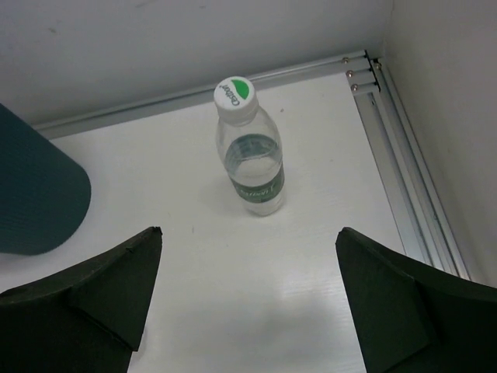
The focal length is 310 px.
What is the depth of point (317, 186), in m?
0.428
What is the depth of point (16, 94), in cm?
53.7
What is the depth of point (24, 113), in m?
0.577
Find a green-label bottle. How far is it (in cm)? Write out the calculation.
Location: (251, 155)
Opposite edges: (218, 152), (279, 139)
Apparent span = √((279 − 218)² + (152 − 139)²) = 62 px
Real span ≈ 5.8 cm
Depth = focal length × real span / apparent span = 310 × 5.8 / 62 = 29.0 cm
